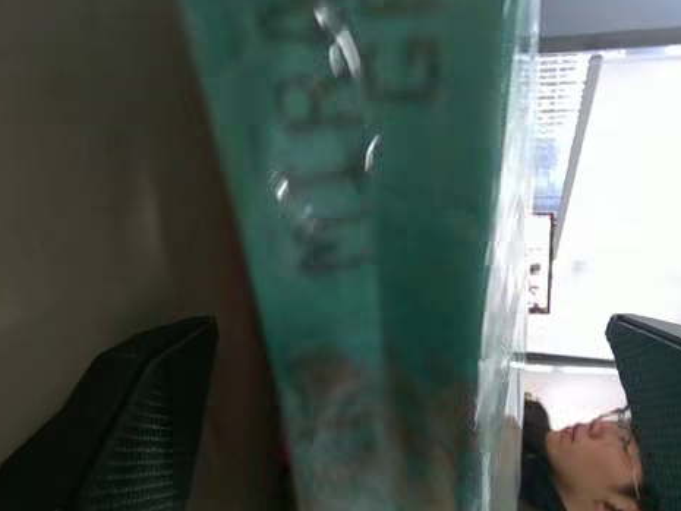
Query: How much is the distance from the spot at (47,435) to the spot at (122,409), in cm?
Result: Approx. 1.0 cm.
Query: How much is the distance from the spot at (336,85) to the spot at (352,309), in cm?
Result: Approx. 2.6 cm.
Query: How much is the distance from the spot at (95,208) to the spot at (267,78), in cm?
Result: Approx. 3.4 cm.
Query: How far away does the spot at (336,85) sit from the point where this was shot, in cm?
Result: Approx. 6.5 cm.
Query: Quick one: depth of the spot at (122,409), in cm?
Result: Approx. 6.7 cm.
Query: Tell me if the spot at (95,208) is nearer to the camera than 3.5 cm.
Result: Nope.
